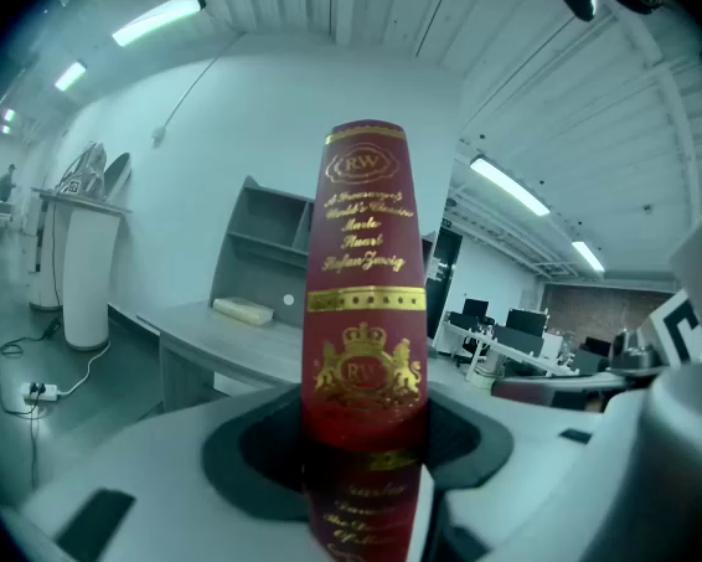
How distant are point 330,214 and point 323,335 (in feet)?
0.186

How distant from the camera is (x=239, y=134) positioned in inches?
31.69

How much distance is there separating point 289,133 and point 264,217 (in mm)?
478

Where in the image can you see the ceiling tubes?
[159,17]

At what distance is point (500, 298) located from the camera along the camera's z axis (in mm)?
3517

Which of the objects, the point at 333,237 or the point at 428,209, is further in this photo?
the point at 428,209

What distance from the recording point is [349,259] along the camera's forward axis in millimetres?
78

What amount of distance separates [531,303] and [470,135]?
4.570 meters

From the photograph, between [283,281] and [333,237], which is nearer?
[333,237]

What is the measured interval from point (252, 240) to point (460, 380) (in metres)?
3.115

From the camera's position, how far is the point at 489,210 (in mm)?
2478

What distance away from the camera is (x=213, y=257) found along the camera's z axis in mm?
815

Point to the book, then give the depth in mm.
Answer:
(364, 285), 74 mm

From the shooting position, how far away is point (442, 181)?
0.910m

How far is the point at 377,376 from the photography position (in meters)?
0.064

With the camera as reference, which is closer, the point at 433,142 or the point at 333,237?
the point at 333,237

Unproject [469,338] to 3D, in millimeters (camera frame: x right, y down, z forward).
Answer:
(2314, 1106, 3160)

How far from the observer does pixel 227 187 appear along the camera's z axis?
2.664ft

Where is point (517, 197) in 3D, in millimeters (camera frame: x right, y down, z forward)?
(1855, -974, 1575)
